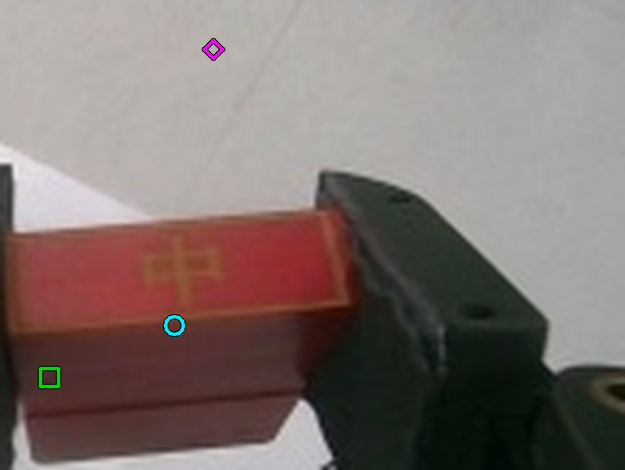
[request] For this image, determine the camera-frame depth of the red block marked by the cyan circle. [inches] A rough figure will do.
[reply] 4 inches.
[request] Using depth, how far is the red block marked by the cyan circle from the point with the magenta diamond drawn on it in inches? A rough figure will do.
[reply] 6 inches.
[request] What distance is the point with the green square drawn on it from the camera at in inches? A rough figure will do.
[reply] 4 inches.
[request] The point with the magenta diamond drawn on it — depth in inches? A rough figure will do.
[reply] 9 inches.
